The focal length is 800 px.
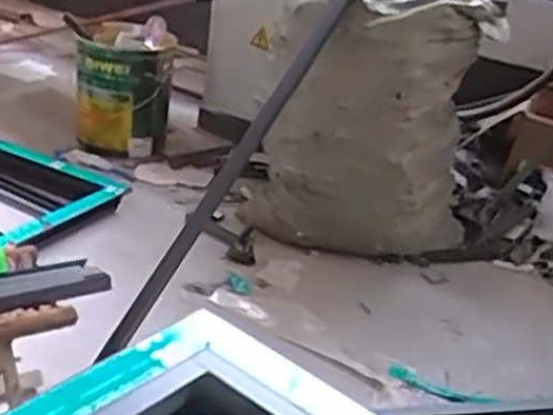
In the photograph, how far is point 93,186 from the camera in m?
2.075

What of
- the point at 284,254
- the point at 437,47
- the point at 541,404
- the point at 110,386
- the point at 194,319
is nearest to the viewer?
the point at 110,386

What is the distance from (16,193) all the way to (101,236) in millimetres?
318

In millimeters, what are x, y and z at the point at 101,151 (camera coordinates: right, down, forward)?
(-508, -163, 2319)

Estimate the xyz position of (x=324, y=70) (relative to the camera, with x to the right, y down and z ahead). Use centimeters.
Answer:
(10.2, -29.4, 177.5)

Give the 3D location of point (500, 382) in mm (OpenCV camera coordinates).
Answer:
(420, 331, 1529)

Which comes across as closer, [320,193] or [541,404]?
[541,404]

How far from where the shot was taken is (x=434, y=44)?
174.2 cm

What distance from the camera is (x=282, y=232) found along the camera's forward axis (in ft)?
6.601

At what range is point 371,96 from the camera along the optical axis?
1.760 m

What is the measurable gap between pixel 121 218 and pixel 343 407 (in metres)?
1.450

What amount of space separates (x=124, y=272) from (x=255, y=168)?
1.875 feet

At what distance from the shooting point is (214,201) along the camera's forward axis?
2.109 meters

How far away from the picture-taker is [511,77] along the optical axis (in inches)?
111.26

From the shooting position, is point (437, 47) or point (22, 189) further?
point (22, 189)

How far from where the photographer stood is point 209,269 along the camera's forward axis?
6.022 ft

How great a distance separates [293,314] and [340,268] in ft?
0.958

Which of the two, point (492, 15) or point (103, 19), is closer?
point (492, 15)

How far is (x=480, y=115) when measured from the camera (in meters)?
2.597

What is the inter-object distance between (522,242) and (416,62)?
2.074ft

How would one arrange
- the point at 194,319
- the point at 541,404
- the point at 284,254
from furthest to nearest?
the point at 284,254 → the point at 541,404 → the point at 194,319

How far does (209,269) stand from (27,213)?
51.1 centimetres

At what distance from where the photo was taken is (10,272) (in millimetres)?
1176
